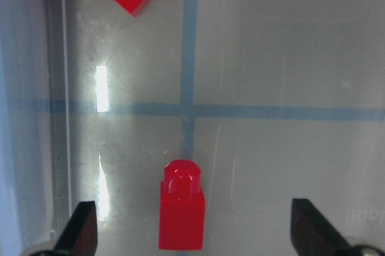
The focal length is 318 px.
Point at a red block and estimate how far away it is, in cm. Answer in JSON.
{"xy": [181, 217], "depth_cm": 24.8}
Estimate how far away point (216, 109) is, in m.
0.263
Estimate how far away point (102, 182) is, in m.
0.273
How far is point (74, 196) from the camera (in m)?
0.274
